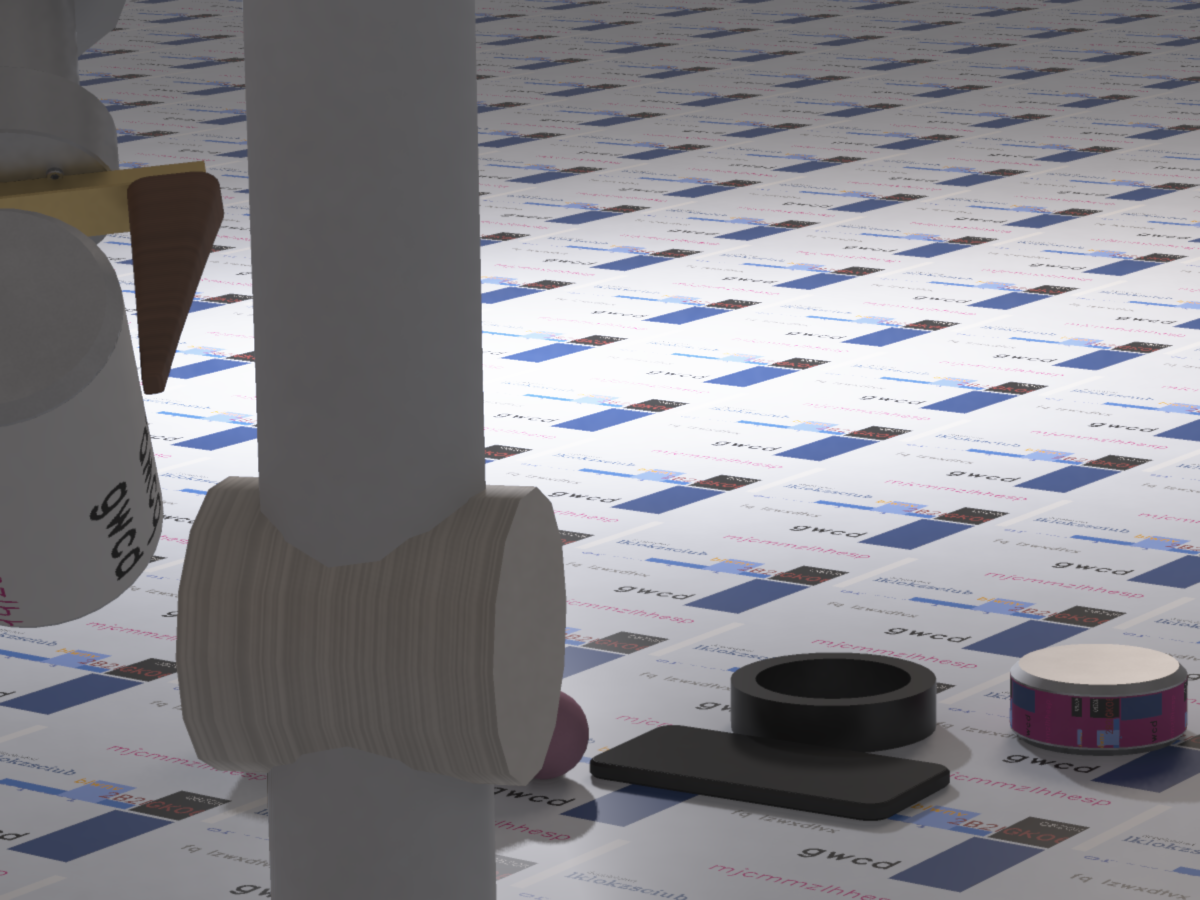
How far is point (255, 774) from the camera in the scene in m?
2.007

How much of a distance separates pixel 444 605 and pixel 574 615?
788 millimetres

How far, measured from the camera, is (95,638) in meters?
2.267

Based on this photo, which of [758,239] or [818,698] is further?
[758,239]

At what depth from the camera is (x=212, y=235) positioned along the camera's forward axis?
1.240m

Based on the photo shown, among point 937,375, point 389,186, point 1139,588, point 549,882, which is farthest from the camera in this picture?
point 937,375

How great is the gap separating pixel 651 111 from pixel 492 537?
2883 mm

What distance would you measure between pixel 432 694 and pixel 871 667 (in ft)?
2.018

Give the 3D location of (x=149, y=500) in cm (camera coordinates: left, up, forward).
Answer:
(12.9, -1.5, 121.9)

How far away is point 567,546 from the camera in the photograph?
2.459 m

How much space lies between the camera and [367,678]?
1.520 meters

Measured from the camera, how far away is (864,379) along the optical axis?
294.0cm

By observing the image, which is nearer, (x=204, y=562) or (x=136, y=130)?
(x=204, y=562)

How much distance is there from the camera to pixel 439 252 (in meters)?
1.514

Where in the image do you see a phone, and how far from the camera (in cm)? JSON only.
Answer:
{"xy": [771, 772], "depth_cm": 196.6}

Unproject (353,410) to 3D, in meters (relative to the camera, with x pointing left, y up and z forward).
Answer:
(0.088, 0.014, 1.514)

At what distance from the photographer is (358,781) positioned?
1.542 metres

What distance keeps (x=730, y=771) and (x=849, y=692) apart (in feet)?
0.508
